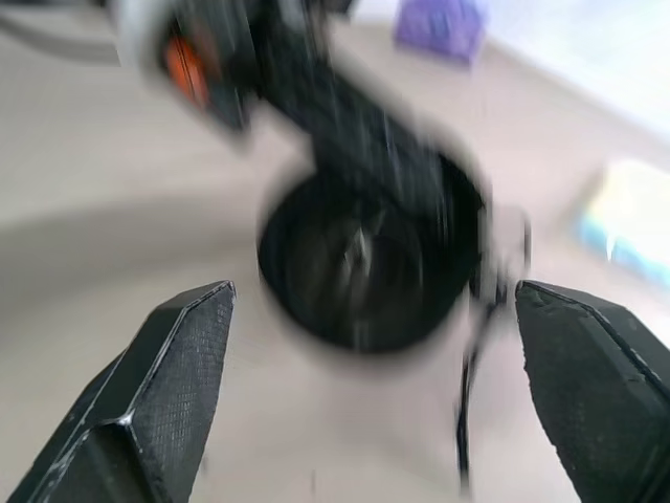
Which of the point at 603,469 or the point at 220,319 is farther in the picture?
the point at 220,319

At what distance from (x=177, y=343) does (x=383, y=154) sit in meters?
0.09

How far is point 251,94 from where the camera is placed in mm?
143

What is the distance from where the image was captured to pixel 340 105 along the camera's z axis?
13.2 cm

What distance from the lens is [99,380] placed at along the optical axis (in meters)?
0.06

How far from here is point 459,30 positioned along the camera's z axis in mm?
553

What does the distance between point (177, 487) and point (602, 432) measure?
2.74 inches

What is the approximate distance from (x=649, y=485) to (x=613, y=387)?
1.5 cm

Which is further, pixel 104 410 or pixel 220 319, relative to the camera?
pixel 220 319

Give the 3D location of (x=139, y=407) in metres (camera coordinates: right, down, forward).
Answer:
(-0.027, 0.022, 0.059)

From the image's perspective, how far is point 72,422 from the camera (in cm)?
5.7

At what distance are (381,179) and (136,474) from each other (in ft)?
0.34

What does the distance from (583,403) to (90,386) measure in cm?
8.0

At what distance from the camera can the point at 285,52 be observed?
13.3 centimetres

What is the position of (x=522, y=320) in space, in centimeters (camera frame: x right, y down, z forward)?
(4.5, 1.6, 9.7)

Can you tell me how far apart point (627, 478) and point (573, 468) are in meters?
0.01

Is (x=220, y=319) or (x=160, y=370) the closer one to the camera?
(x=160, y=370)

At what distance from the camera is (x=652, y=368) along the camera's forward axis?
0.06 meters

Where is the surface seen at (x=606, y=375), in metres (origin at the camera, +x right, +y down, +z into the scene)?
(0.044, 0.020, 0.065)

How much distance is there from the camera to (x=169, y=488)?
2.57 inches

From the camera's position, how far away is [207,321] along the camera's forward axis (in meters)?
0.09
